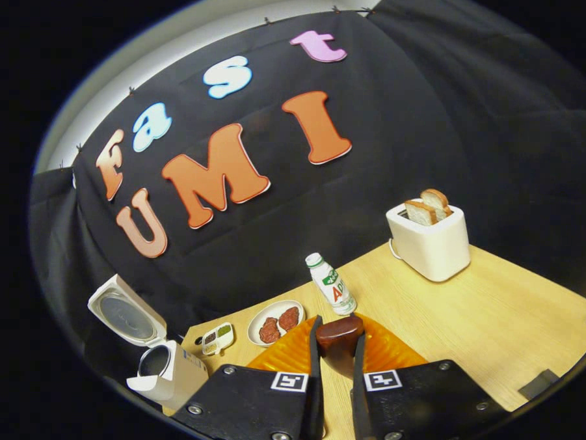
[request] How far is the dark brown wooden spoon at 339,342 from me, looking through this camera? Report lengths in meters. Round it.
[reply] 0.09
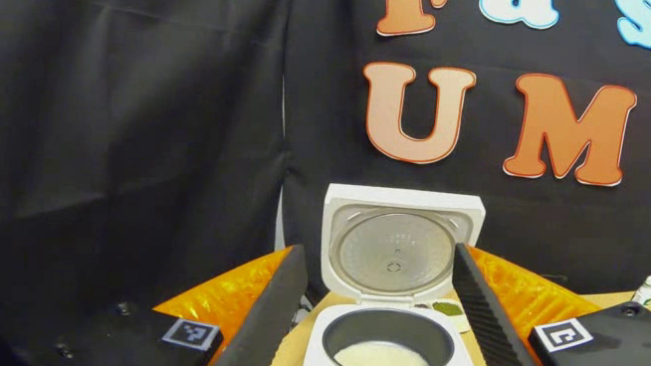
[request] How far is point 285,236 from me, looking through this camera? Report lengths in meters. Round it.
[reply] 1.13
